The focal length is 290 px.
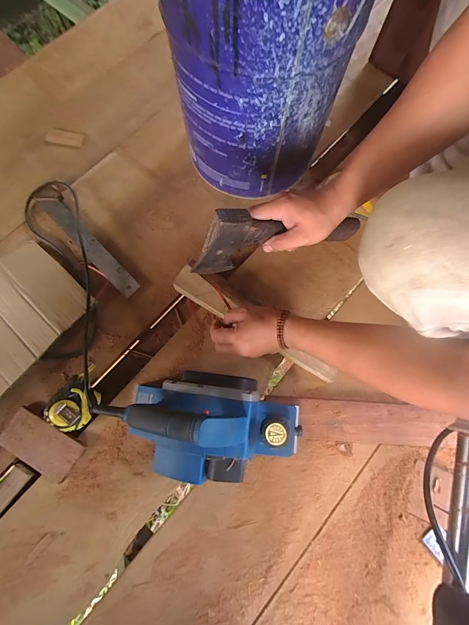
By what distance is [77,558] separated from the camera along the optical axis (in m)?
0.45

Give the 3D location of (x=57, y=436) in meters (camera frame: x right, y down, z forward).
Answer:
(-0.290, 0.204, 0.475)

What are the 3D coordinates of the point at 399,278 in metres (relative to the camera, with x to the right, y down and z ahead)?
(0.143, -0.030, 0.252)

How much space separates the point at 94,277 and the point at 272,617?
62.9 cm

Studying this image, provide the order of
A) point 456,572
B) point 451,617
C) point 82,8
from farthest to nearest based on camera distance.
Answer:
point 82,8 → point 456,572 → point 451,617

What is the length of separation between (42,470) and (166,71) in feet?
2.82

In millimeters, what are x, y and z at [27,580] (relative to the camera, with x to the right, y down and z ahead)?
(-313, 404, 438)

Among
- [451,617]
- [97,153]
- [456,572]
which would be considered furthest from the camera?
[97,153]

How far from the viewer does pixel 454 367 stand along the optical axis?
0.28 meters

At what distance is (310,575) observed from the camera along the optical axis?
1.464ft

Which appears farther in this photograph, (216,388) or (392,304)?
(216,388)

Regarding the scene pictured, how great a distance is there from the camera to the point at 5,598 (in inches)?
16.98

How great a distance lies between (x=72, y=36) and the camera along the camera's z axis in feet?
2.32

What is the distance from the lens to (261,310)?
45.7cm

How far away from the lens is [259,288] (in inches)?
21.80

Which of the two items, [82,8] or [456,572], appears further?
[82,8]

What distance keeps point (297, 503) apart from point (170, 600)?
23.5cm

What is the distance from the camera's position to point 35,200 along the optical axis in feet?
1.94

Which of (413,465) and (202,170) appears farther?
(202,170)

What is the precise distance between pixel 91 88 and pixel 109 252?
438 mm

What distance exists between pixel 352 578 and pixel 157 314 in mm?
533

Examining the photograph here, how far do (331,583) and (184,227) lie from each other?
658mm

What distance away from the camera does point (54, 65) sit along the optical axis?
2.224 feet
